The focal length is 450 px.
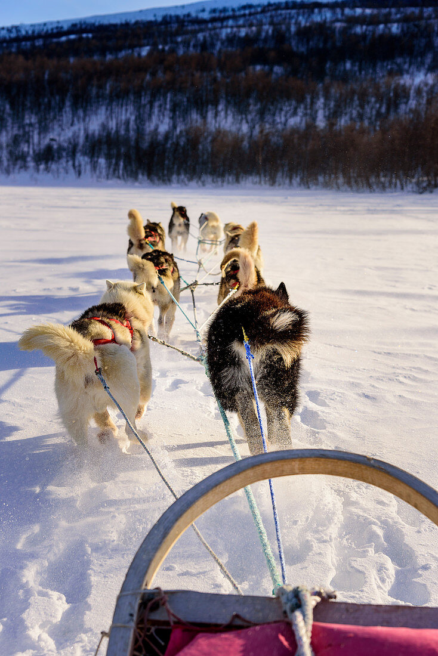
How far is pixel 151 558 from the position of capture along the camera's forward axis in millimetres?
755

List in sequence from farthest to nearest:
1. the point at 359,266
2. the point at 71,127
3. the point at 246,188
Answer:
the point at 71,127 → the point at 246,188 → the point at 359,266

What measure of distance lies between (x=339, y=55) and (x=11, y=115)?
3765cm

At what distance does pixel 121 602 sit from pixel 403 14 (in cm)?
8043

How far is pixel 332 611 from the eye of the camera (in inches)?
28.2

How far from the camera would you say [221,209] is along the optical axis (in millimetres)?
14891

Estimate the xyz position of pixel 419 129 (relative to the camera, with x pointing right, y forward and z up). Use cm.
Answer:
(1065, 2362, 1052)

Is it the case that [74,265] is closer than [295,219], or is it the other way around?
[74,265]

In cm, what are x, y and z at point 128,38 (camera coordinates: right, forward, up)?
(-1374, 6769, 4403)

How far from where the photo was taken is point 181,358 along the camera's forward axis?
12.3ft

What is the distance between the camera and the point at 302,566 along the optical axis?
4.99ft

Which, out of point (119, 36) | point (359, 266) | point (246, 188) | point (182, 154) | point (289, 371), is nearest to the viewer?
point (289, 371)

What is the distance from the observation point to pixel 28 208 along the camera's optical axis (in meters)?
14.3

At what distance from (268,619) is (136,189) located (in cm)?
2685

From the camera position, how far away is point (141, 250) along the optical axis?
507 cm

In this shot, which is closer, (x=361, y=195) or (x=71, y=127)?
(x=361, y=195)

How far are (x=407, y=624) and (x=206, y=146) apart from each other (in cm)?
3459

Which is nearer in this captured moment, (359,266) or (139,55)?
(359,266)

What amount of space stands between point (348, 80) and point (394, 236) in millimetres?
44512

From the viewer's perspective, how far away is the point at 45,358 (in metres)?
3.53

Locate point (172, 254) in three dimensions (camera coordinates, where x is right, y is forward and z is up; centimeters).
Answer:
(-49, 465, 76)

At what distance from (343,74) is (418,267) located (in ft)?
168

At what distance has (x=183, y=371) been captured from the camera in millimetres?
3434
